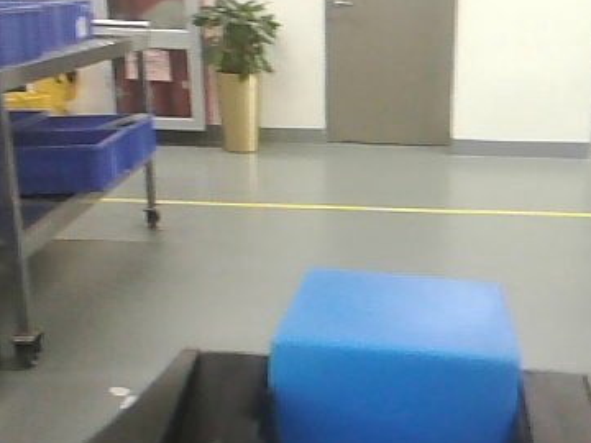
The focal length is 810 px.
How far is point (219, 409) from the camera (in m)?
0.096
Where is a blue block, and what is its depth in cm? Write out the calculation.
Location: (394, 368)
Edges: (277, 409), (509, 430)
Apparent size = √((509 − 277)² + (430 − 409)²) = 233 px
Physical size ≈ 3.0 cm
Distance = focal length × physical size / apparent size = 810 × 3.0 / 233 = 10.4 cm
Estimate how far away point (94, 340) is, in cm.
260.4
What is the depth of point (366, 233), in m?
3.681
